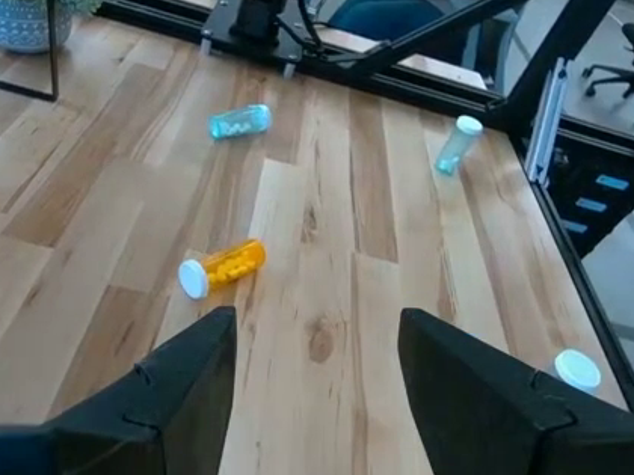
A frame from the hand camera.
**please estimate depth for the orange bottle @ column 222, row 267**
35 cm

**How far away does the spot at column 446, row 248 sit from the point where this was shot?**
47 cm

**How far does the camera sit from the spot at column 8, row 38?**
47 cm

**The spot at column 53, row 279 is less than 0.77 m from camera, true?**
Yes

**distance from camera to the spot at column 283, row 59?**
61 cm

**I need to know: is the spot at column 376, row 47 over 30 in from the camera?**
No

